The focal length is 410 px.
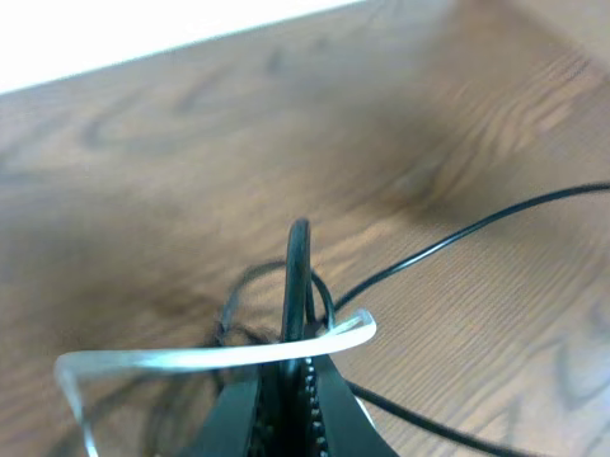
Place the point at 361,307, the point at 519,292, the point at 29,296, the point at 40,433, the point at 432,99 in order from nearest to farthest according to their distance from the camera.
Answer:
the point at 40,433
the point at 29,296
the point at 361,307
the point at 519,292
the point at 432,99

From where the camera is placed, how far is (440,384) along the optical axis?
1.163ft

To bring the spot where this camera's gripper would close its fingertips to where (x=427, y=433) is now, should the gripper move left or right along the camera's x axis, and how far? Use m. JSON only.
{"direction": "right", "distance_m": 0.102}

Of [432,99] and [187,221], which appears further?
[432,99]

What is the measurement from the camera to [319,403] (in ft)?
0.226

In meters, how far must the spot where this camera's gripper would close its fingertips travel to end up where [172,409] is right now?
0.238

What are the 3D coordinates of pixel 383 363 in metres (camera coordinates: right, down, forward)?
(0.066, 0.114, 0.351)

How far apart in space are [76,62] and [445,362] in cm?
48.4

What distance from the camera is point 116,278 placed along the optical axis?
1.087 feet

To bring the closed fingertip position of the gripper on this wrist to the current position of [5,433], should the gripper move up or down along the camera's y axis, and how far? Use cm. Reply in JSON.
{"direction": "down", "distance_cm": 10.1}

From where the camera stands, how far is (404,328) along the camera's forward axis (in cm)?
37.3

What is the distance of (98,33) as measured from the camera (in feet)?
1.411

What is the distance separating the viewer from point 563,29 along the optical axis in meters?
0.753

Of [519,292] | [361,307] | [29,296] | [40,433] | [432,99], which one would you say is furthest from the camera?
[432,99]

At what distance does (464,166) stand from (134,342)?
0.412 m

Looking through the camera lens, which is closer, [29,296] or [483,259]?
[29,296]

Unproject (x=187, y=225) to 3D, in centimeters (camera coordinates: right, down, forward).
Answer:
(-10.8, -0.3, 37.3)

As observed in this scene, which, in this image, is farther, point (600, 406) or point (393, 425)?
point (600, 406)

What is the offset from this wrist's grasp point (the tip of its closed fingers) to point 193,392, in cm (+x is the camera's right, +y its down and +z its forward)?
(-7.8, 8.8, 20.7)

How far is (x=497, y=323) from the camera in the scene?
1.315 feet

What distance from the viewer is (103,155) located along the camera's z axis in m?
0.390

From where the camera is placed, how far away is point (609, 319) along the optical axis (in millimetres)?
438

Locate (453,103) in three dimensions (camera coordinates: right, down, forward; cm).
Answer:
(20.1, -17.0, 56.9)

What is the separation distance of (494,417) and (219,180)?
32.5 cm

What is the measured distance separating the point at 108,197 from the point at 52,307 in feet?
0.358

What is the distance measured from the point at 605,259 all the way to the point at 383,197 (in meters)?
0.272

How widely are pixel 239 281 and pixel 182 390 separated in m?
0.099
